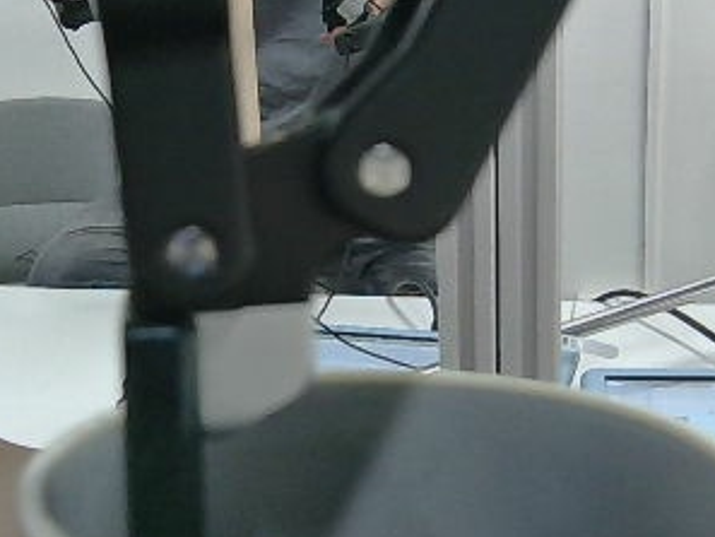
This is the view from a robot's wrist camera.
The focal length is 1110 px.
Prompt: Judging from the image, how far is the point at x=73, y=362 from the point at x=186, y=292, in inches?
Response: 43.2 in or so.

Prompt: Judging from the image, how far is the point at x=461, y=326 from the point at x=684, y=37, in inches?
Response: 77.2 in or so.

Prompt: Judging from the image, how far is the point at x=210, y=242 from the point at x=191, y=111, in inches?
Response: 0.5 in or so.

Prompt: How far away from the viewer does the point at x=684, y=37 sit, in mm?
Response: Around 2368 mm.

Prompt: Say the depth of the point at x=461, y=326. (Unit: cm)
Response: Approximately 58.3 cm.

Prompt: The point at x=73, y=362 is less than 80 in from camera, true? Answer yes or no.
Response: yes

